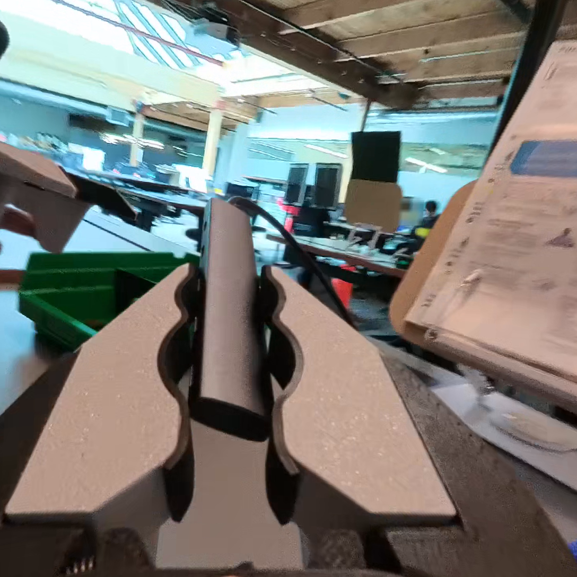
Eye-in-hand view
which one closer to camera, pixel (5, 311) or the dark grey hub located at (226, 326)?
A. the dark grey hub located at (226, 326) B. pixel (5, 311)
Answer: A
Could you figure out which of pixel (522, 380) and the green bin located at (79, 294) is farther away?
A. the green bin located at (79, 294) B. pixel (522, 380)
Answer: A
What distance is pixel (9, 521) from the camera at?
A. 221 mm B. 111 mm C. 28 mm D. 55 mm
Answer: D
Pixel (412, 367) vs pixel (295, 181): is the first one nearer the camera?
A. No B. Yes
Answer: B
